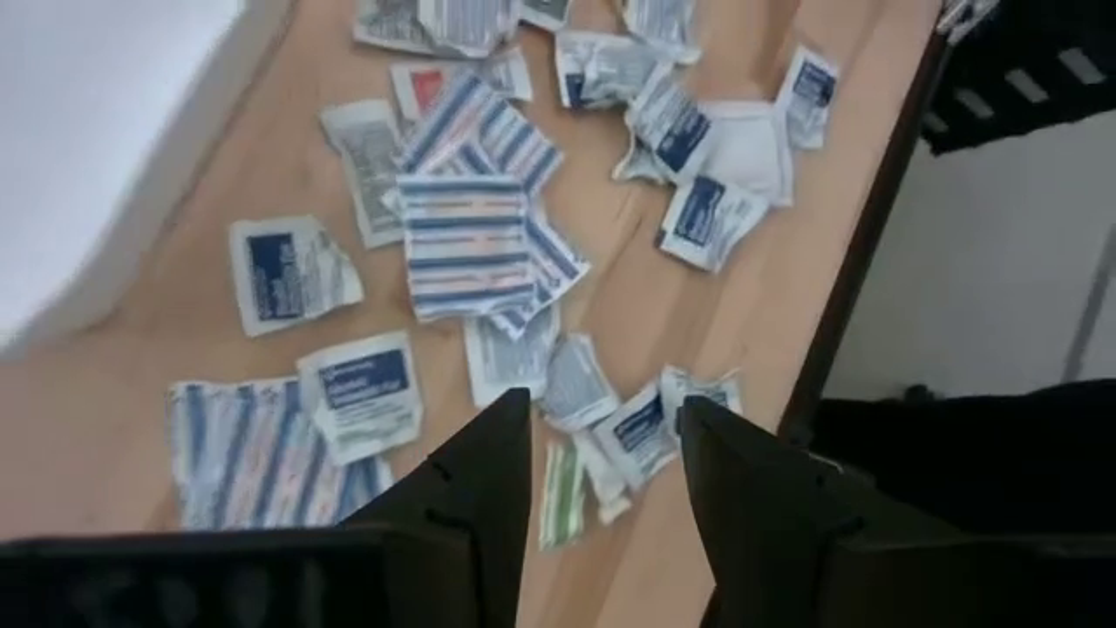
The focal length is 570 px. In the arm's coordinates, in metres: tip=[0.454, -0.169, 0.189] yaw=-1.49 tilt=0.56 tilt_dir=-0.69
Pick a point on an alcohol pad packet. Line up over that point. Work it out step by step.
Alcohol pad packet: at (715, 211)
Going straight down, the gripper lands at: (440, 376)
Error right in the picture ≈ 0.144 m
Error up in the picture ≈ 0.087 m
Picture right, in the arm's axes = (cos(yaw), sin(yaw)) = (cos(-1.49), sin(-1.49)) = (0.081, -0.997)
Picture up, in the arm's axes = (-sin(yaw), cos(yaw)) = (0.997, 0.081)
Move = error right * picture right + error up * picture up = 0.144 * (0.081, -0.997) + 0.087 * (0.997, 0.081) = (0.098, -0.137) m
Goal = tip + move = (0.454, -0.169) + (0.098, -0.137) = (0.552, -0.306) m
Length of the move = sqrt(0.098^2 + (-0.137)^2) = 0.168 m
Lined up to begin with (within 0.02 m)? 0.168 >= 0.02, so no
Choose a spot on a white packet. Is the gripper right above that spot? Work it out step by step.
White packet: at (297, 279)
Going straight down, the gripper lands at: (440, 376)
Error right in the picture ≈ -0.062 m
Error up in the picture ≈ 0.043 m
Picture right, in the arm's axes = (cos(yaw), sin(yaw)) = (cos(-1.49), sin(-1.49)) = (0.081, -0.997)
Picture up, in the arm's axes = (-sin(yaw), cos(yaw)) = (0.997, 0.081)
Move = error right * picture right + error up * picture up = -0.062 * (0.081, -0.997) + 0.043 * (0.997, 0.081) = (0.038, 0.065) m
Goal = tip + move = (0.454, -0.169) + (0.038, 0.065) = (0.492, -0.104) m
Length of the move = sqrt(0.038^2 + 0.065^2) = 0.075 m
Lined up (within 0.02 m)? 0.075 >= 0.02, so no
